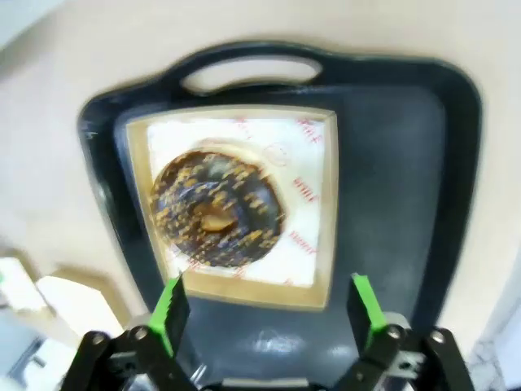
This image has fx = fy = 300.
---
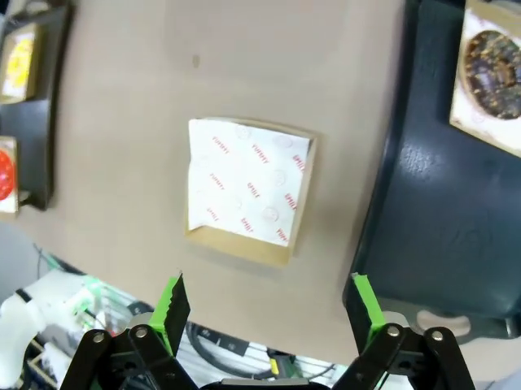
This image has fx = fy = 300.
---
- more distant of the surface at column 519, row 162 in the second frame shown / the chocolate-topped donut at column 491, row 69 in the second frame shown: the surface at column 519, row 162 in the second frame shown
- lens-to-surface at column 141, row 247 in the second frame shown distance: 39cm
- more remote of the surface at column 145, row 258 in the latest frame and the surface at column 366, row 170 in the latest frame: the surface at column 145, row 258 in the latest frame
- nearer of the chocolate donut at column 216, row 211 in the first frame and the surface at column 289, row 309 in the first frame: the chocolate donut at column 216, row 211 in the first frame
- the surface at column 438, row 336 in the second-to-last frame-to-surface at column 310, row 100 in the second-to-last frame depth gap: 10cm
